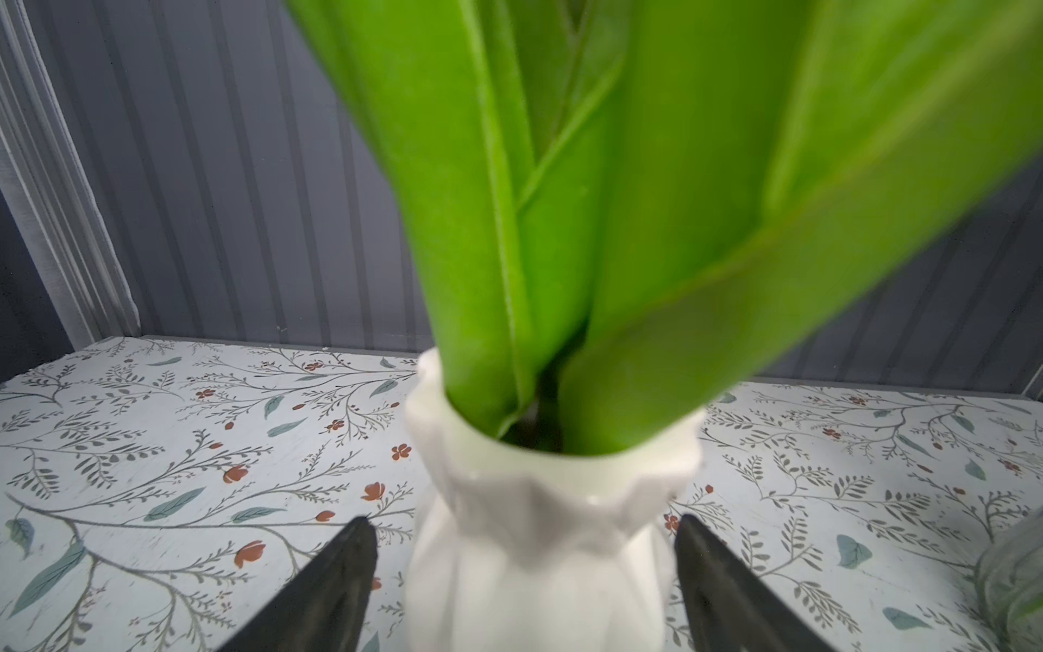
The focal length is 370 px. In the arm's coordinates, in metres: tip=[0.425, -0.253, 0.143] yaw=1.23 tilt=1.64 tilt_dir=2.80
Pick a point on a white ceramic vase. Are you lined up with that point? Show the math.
White ceramic vase: pixel (536, 586)
Going straight down, the gripper lands: below the image
Error right in the image ≈ 0.000 m
Error up in the image ≈ -0.031 m (measured parallel to the ground, though from here the point appears above the landing spot)
Image right, in the arm's axes = (cos(yaw), sin(yaw)) = (cos(1.23), sin(1.23)) = (0.334, 0.942)
Image up, in the arm's axes = (-sin(yaw), cos(yaw)) = (-0.942, 0.334)
Move = error right × image right + error up × image up = 0.000 × (0.334, 0.942) + (-0.031) × (-0.942, 0.334) = (0.029, -0.010) m
New position = tip + move = (0.425, -0.253) + (0.029, -0.010) = (0.454, -0.263) m
Length of the move = √(0.029² + (-0.010)²) = 0.031 m
Lined up (within 0.02 m)? 0.031 ≥ 0.02, so no
